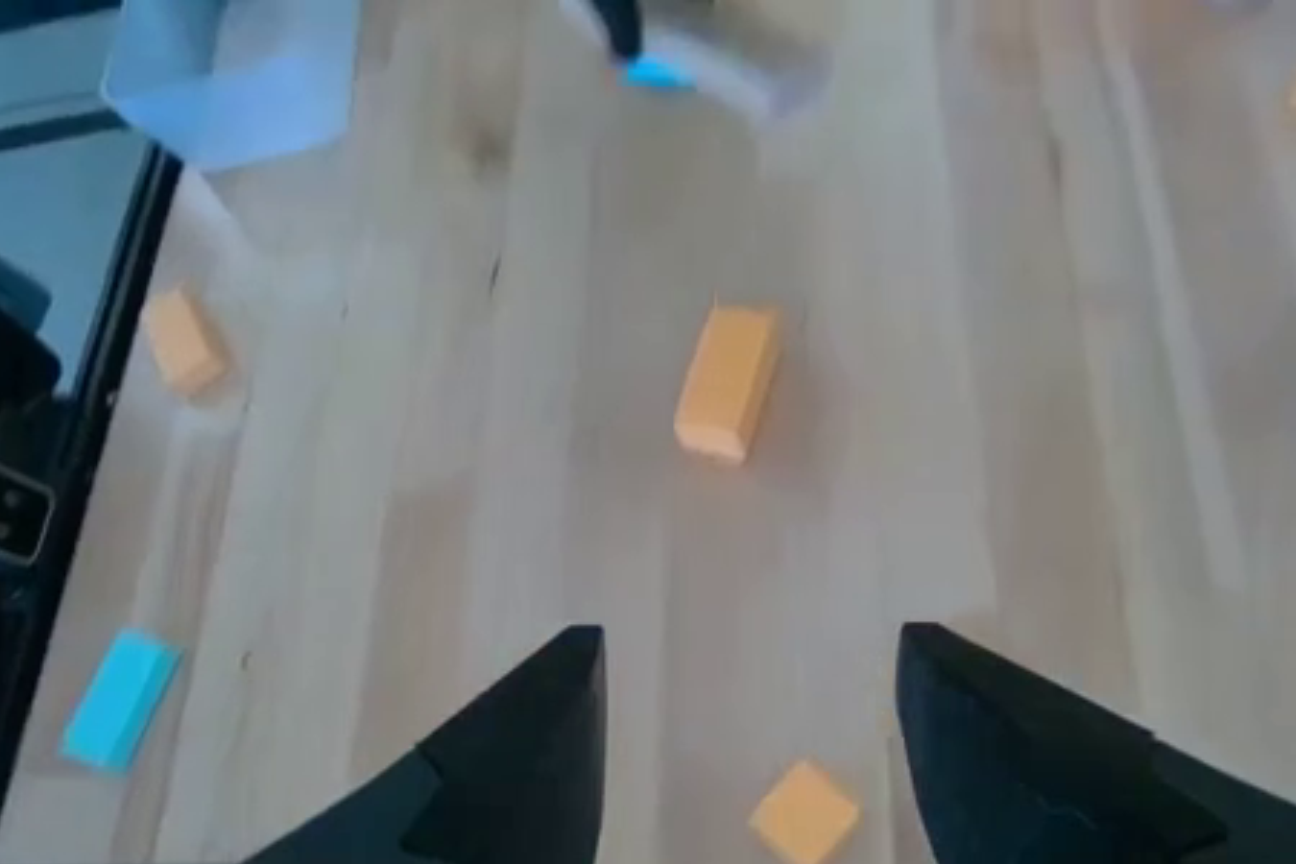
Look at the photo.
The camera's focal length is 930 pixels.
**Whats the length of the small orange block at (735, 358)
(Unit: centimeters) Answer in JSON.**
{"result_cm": 6.9}

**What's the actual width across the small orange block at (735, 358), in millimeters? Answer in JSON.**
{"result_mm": 34}

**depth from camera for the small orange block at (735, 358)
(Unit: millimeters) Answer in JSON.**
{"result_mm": 418}

